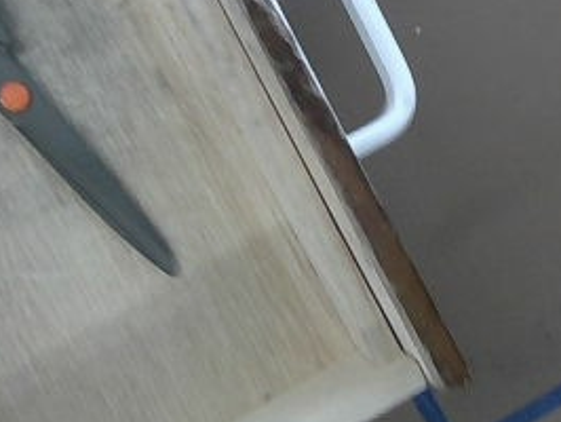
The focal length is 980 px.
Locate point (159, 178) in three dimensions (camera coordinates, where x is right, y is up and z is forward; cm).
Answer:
(-4.2, 1.2, 34.5)

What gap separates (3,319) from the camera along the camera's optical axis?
0.341 meters

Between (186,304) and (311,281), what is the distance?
44 mm

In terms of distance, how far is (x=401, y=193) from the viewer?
0.470 m

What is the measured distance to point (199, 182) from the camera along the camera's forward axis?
1.136 feet

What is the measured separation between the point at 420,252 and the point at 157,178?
17.1cm

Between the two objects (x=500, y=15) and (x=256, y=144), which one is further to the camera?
(x=500, y=15)

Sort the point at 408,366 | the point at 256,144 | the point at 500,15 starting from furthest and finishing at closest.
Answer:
the point at 500,15, the point at 256,144, the point at 408,366

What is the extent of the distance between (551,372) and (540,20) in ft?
0.569

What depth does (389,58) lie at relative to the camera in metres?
0.320

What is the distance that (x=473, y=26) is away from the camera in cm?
46.5

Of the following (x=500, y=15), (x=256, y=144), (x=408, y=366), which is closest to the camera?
(x=408, y=366)

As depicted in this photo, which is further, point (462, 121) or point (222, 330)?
point (462, 121)

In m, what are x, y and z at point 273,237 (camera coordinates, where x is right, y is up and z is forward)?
(-0.002, -0.009, 0.349)

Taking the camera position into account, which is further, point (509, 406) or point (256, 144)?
point (509, 406)

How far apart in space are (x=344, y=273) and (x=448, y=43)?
183mm

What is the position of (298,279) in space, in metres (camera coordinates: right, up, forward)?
(0.007, -0.024, 0.350)

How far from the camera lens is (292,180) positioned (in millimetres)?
326

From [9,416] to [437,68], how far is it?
249mm

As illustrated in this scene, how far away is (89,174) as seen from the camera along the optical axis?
13.34 inches

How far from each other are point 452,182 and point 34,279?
0.700ft

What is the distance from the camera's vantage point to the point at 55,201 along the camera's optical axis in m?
0.342

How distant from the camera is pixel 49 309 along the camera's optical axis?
34.2cm
